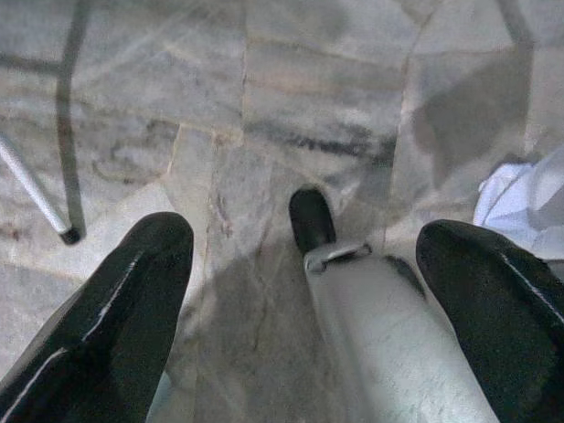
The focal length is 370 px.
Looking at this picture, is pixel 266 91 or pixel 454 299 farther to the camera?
pixel 266 91

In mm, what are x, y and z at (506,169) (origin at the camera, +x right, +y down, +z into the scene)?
(399, -75, 645)

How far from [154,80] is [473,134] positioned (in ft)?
1.844

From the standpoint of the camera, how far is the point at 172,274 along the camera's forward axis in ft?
0.277

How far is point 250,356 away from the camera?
675 mm

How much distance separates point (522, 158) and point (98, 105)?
749 millimetres

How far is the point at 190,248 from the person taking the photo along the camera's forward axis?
4.04 inches

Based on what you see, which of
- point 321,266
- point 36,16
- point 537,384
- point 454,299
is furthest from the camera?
point 36,16

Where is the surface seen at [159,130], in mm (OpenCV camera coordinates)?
(-212, -140, 638)

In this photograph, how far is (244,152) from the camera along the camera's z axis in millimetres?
640

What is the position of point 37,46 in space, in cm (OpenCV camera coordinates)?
(-41.2, -28.0, 62.4)

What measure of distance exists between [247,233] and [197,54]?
31.8cm

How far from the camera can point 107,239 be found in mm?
659

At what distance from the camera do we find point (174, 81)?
0.630 metres

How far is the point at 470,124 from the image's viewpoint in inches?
25.20

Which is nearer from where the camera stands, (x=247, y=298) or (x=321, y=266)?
(x=321, y=266)

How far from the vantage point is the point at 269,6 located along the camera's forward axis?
0.619 meters

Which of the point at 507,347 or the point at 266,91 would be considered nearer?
the point at 507,347

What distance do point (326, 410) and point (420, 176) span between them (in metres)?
0.464

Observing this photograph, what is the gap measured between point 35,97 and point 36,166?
119 millimetres

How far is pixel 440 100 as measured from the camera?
0.636m

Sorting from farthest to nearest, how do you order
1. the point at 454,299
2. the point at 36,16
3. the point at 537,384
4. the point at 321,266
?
the point at 36,16, the point at 321,266, the point at 454,299, the point at 537,384

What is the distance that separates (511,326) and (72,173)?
714mm
